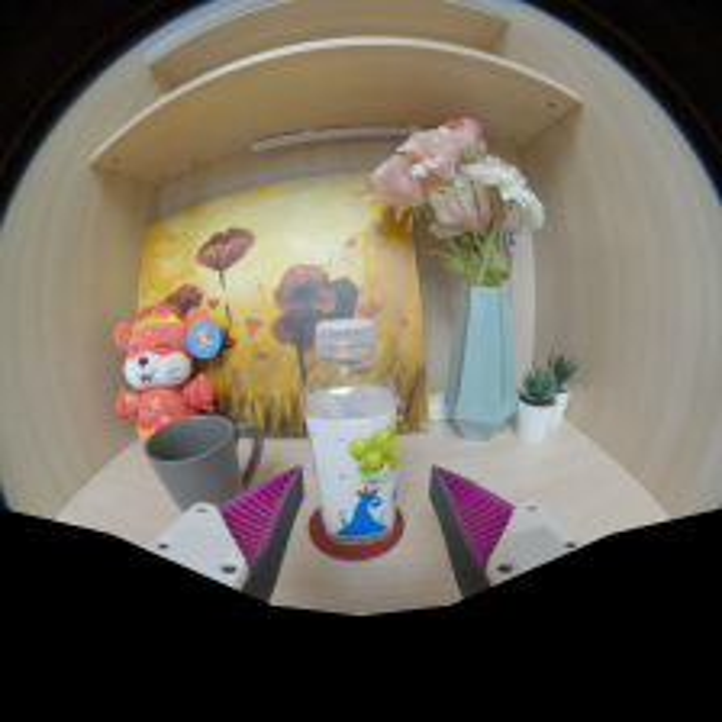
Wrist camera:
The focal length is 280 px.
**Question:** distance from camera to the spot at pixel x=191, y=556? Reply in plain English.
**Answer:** The spot at pixel x=191, y=556 sits about 2.4 inches away.

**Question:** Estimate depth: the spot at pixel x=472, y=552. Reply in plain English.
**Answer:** Its depth is about 2.9 inches.

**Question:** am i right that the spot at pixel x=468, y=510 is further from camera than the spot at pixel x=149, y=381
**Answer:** No

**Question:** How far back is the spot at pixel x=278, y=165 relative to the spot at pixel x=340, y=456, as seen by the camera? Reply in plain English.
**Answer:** The gap is 8.8 inches.

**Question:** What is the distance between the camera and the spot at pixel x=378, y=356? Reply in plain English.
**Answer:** Looks like 15.1 inches.

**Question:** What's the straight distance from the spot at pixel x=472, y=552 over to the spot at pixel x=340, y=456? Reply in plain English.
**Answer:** Straight line: 4.5 inches.

